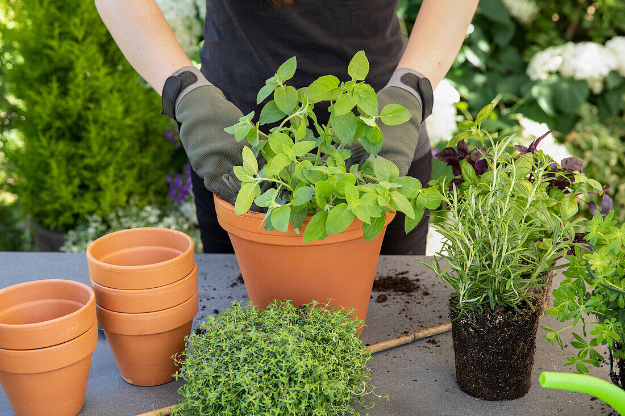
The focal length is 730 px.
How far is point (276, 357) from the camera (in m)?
0.81
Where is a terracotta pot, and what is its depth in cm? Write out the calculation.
Pixel: (302, 262)
Opposite edges: (221, 226), (373, 278)
Span in the image = sqrt((373 - 221)^2 + (278 - 226)^2) = 161 px
Actual span ≈ 20.6 cm
Depth = focal length * actual span / span in the image = 730 * 20.6 / 161 = 93.4 cm
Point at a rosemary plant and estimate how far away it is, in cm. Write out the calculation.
Pixel: (499, 230)
Opposite edges: (478, 311), (511, 137)
Span in the image = sqrt((511 - 478)^2 + (311 - 137)^2) = 177 px
Actual span ≈ 21.9 cm
Depth = focal length * actual span / span in the image = 730 * 21.9 / 177 = 90.3 cm
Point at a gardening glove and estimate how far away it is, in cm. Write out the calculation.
Pixel: (205, 129)
Opposite edges: (180, 68), (233, 204)
Span in the image = sqrt((233 - 180)^2 + (204 - 68)^2) = 146 px
Actual span ≈ 21.5 cm
Depth = focal length * actual span / span in the image = 730 * 21.5 / 146 = 107.5 cm
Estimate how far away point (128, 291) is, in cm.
87.4
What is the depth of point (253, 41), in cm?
131.2
